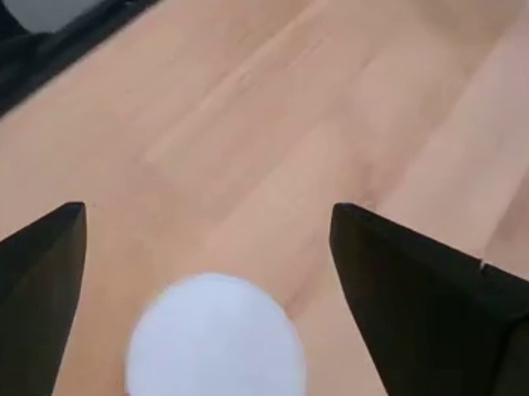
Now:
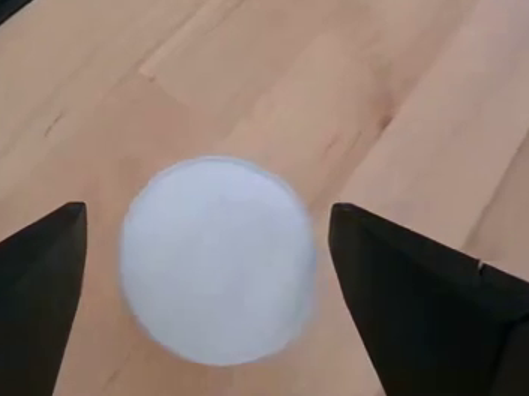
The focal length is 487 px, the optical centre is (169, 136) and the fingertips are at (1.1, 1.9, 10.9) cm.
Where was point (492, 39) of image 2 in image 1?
[464, 143]
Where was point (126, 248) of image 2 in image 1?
[132, 347]
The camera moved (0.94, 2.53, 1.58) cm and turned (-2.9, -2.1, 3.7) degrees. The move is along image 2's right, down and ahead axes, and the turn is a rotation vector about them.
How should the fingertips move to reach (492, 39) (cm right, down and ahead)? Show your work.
Same point in image 1: (464, 143)
Lens distortion: small
Without the rotation = (464, 143) rotated by (2.9, 2.1, -3.7) degrees = (488, 98)
Disparity in y = 98 - 39 = 59 px
Pixels from centre = 98 - 136 = -38 px
Depth = (focal length * move down - pixels from centre * move ahead) / disparity = (487 * 2.53 - (-38) * 1.58) / 59 = (1232.11 - (-60.04)) / 59 = 1292.15 / 59 = 21.9 cm
Right of the camera: about 14.7 cm
Down from the camera: about -4.4 cm
From the fingertips = (right, down, depth) - fingertips = (14.7, -4.4, 21.9) - (1.1, 1.9, 10.9) = (13.6, -6.3, 11.0) cm
Between the fingers? no
